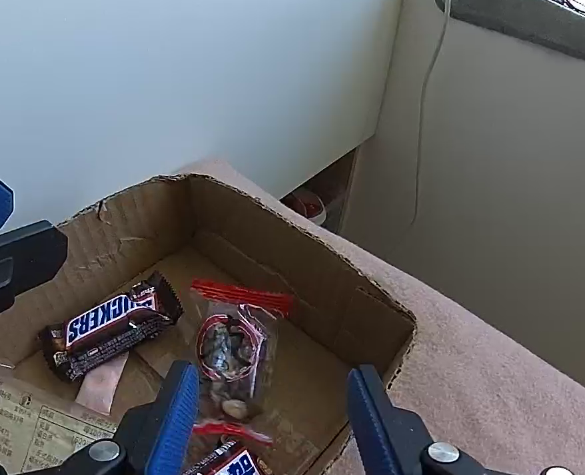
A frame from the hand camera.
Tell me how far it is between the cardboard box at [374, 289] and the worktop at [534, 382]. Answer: About 5.5 in
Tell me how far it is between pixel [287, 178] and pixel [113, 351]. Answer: About 14.2 in
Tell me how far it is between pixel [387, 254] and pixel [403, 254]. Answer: About 1.3 in
